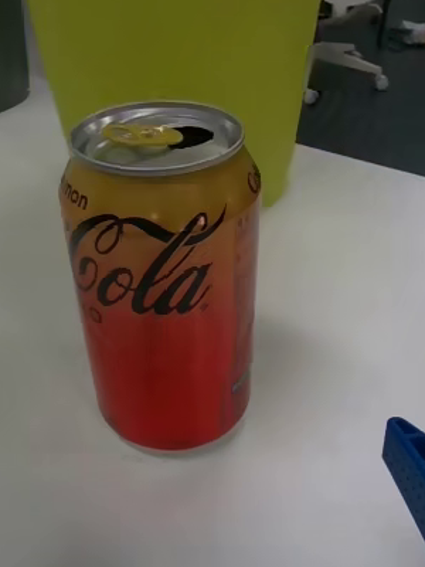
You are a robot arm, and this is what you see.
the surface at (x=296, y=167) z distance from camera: 437 millimeters.
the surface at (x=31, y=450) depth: 228 millimeters.
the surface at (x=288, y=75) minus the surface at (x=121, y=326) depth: 146 millimeters.
